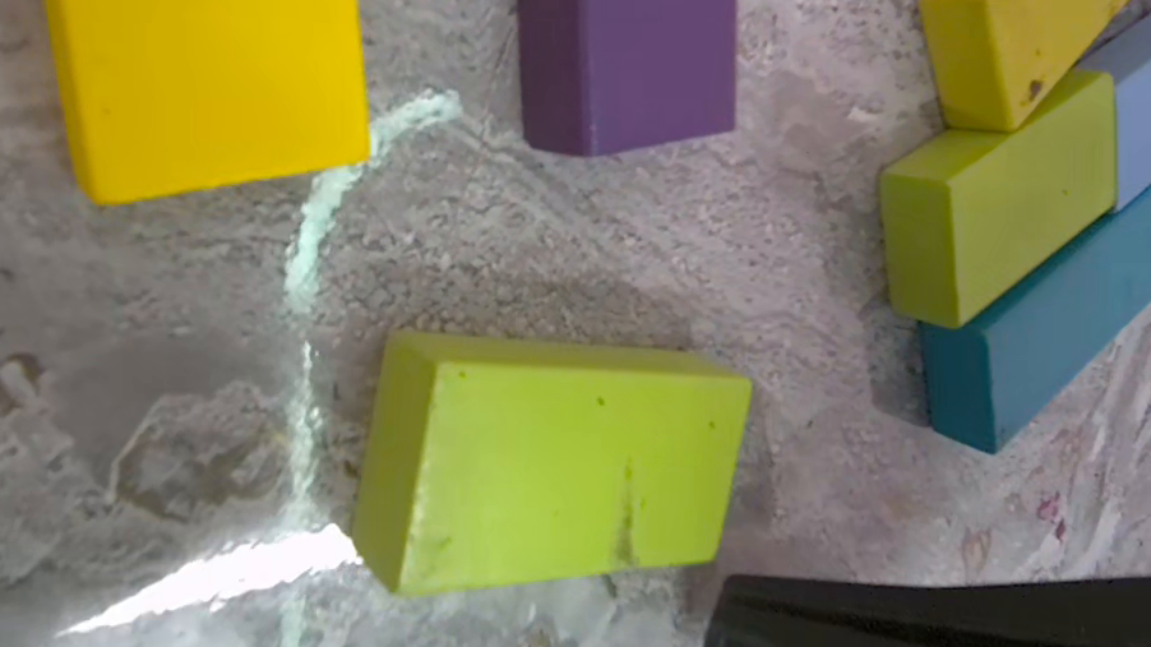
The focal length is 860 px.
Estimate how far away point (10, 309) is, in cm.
9.5
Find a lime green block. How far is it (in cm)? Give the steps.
Position in the image: (550, 457)
Endpoints: (543, 580), (560, 343)
Size in pixels = √((560 − 543)² + (580 − 343)²) = 238 px
Physical size ≈ 3.1 cm
Distance from the camera = focal length × physical size ÷ size in pixels = 860 × 3.1 ÷ 238 = 11.2 cm
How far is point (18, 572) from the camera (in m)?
0.100
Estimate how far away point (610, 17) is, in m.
0.111
